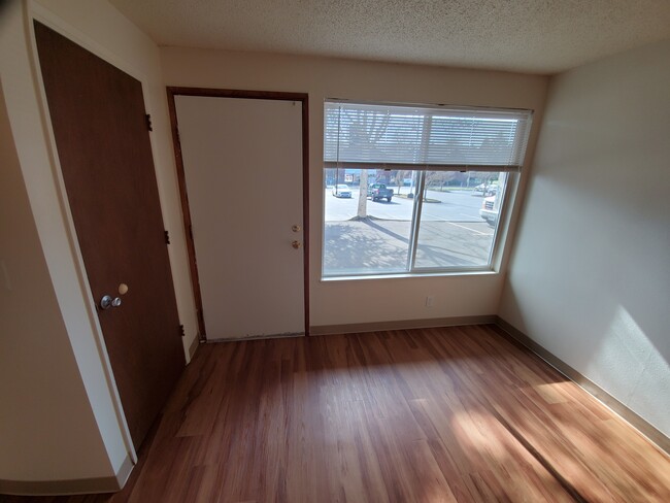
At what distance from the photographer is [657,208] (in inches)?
59.6

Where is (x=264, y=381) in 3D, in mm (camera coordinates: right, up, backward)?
(-529, -976, -1917)

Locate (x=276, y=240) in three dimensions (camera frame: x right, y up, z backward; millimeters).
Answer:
(-490, 91, -2154)

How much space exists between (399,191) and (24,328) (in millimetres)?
2338

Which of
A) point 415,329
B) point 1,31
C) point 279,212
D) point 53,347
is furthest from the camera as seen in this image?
point 415,329

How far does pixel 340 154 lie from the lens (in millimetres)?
2066

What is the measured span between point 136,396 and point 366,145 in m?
2.23

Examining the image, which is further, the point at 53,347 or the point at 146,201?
the point at 146,201

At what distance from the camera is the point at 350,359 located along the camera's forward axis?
2188mm

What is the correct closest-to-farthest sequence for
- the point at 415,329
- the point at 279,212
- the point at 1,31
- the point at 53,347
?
the point at 1,31 < the point at 53,347 < the point at 279,212 < the point at 415,329

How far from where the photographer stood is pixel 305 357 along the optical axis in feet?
7.19

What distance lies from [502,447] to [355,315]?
4.51ft

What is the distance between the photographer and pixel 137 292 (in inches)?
55.7

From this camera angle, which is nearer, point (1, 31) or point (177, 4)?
point (1, 31)

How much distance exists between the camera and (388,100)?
2.00 meters

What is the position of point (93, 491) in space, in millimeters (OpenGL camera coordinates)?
(-1153, -1144, -1222)

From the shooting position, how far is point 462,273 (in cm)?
255

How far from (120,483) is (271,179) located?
193 centimetres

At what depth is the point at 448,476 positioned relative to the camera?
1326mm

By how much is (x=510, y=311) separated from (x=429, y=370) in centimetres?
116

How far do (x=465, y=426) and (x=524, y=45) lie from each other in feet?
7.99

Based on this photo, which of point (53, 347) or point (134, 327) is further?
point (134, 327)

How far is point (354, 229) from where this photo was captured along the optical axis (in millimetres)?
2322
